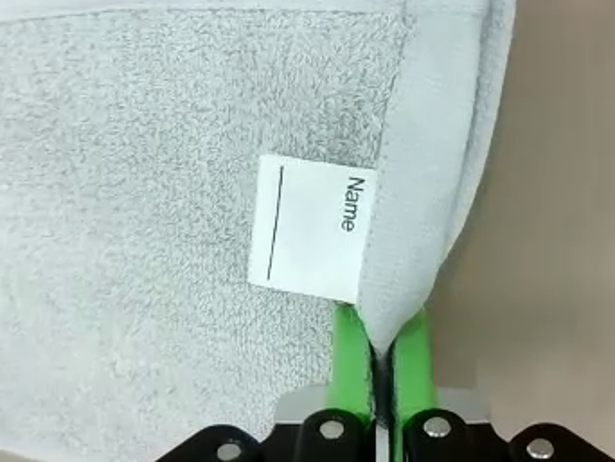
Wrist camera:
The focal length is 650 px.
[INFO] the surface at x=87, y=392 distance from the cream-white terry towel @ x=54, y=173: 7.6 centimeters
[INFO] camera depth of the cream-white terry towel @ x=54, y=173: 17.2 centimeters
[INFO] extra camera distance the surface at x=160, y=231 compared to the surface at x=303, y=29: 3.0 centimeters
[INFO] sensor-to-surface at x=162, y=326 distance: 18.7 centimeters
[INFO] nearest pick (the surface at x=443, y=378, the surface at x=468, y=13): the surface at x=468, y=13
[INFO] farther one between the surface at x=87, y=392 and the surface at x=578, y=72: the surface at x=87, y=392
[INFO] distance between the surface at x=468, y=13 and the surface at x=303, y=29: 4.0 centimeters
